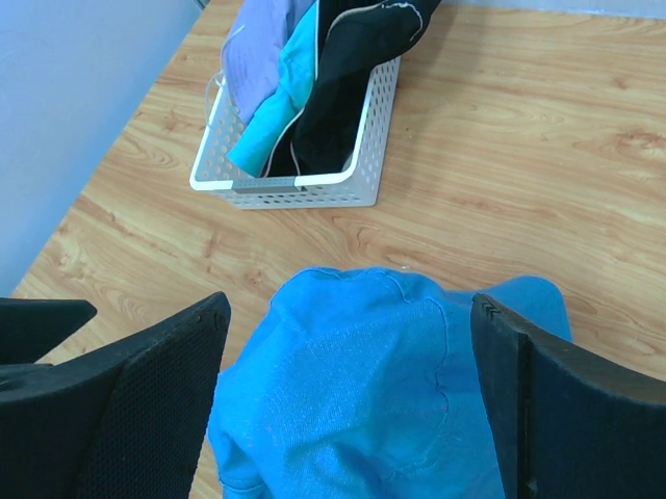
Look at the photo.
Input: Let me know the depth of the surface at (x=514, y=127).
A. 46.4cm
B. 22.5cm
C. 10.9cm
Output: A
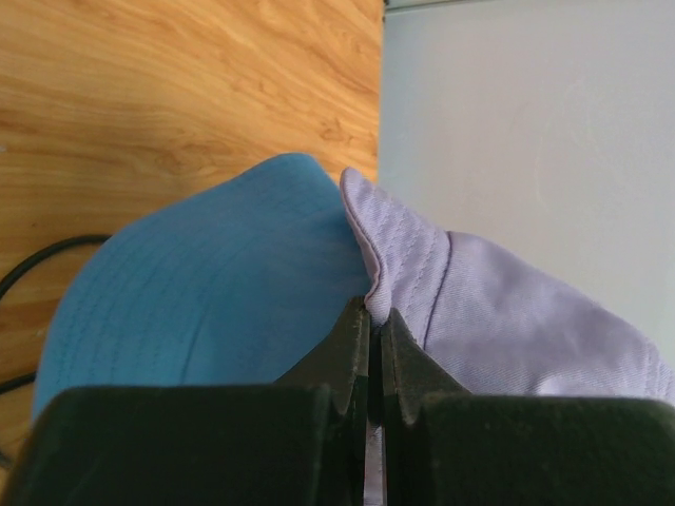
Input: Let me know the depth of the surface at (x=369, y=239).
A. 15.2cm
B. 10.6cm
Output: A
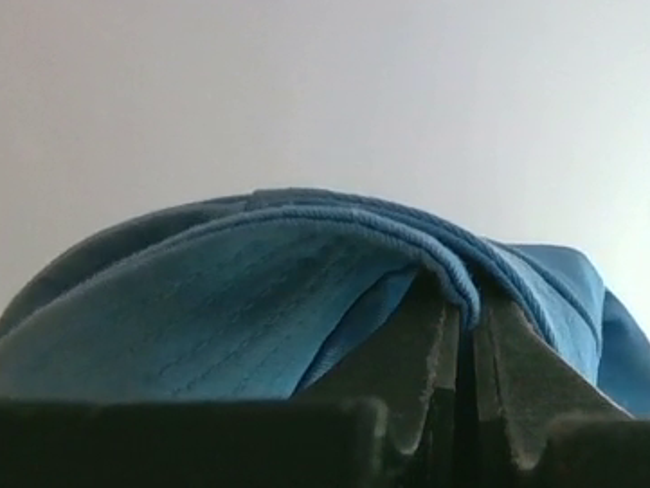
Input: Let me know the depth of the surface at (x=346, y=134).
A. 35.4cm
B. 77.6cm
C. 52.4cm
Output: B
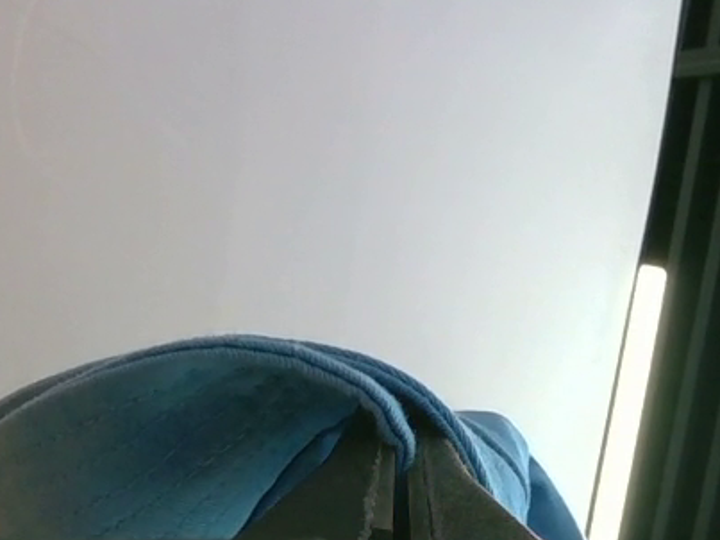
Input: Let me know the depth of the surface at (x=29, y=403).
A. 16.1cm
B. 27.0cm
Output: A
